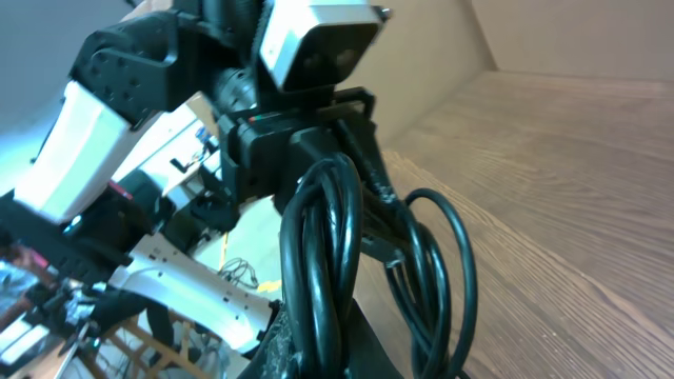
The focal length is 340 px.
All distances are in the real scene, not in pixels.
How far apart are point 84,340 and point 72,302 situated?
19.4 cm

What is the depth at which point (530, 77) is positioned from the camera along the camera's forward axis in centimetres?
85.8

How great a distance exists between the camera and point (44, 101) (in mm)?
3085

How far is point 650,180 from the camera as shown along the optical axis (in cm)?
47.4

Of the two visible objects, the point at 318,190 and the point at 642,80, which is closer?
the point at 318,190

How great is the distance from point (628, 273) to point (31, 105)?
13.660 feet

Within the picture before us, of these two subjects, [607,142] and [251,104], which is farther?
[607,142]

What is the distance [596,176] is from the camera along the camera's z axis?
1.746 ft

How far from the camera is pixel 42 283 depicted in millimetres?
1534

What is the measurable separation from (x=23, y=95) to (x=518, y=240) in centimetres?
404.1

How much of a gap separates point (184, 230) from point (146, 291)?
12.281 ft

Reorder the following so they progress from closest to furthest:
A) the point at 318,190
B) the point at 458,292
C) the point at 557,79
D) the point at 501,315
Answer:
the point at 318,190
the point at 501,315
the point at 458,292
the point at 557,79

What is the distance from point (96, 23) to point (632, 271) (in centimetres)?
383.5

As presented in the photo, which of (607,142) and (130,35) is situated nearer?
(130,35)

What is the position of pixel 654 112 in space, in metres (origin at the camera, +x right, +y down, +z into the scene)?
(0.526, -0.124, 0.558)

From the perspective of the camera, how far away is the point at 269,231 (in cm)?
326.7

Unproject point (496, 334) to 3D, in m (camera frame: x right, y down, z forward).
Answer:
(0.211, 0.191, 0.444)

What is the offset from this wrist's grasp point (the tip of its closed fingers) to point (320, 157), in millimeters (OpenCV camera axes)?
(-7, -50, 78)

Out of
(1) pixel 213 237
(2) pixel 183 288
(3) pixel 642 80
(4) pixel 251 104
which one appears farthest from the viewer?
(1) pixel 213 237

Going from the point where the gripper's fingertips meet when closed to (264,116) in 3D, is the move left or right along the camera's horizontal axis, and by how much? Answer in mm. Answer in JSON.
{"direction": "left", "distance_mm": 38}

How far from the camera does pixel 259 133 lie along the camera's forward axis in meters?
0.17

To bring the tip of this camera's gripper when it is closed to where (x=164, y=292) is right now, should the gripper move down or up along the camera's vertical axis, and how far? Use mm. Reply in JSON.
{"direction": "down", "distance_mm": 93}

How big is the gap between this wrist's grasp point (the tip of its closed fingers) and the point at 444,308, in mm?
53

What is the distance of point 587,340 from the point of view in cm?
38.0

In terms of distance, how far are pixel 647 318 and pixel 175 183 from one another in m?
4.00

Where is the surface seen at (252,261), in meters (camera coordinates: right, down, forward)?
(-0.725, 0.653, 3.021)

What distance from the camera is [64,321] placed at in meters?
1.57
